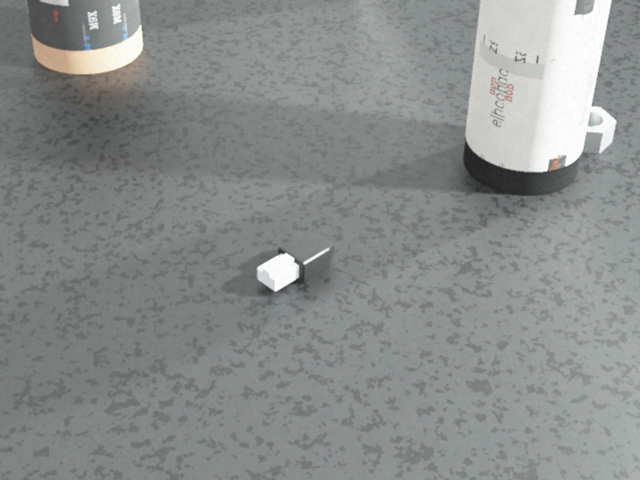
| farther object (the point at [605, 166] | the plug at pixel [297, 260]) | The point at [605, 166]. |
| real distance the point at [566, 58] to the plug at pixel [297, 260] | 15.6 cm. |
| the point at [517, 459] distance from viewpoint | 43.1 cm. |
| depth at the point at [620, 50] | 69.1 cm. |
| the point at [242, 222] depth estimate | 54.7 cm. |
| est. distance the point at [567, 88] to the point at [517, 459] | 19.0 cm. |
